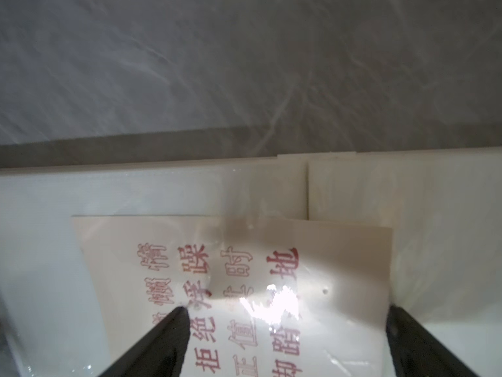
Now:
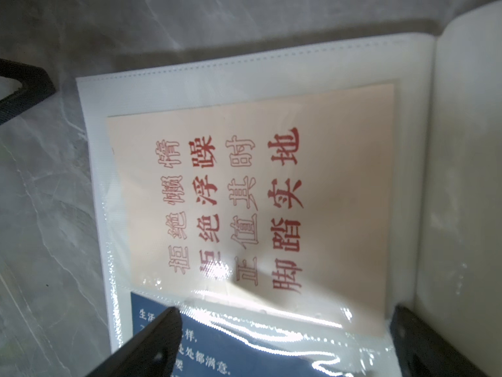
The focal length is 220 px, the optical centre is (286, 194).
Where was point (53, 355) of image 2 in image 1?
out of view
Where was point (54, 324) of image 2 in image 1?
out of view
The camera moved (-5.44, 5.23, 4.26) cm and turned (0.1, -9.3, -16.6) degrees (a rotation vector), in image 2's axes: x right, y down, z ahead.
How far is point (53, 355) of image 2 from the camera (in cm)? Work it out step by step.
Match in image 1: out of view, so can't triangulate
Depth ≈ 17.9 cm
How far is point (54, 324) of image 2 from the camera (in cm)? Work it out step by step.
Match in image 1: out of view, so can't triangulate
Depth ≈ 17.1 cm
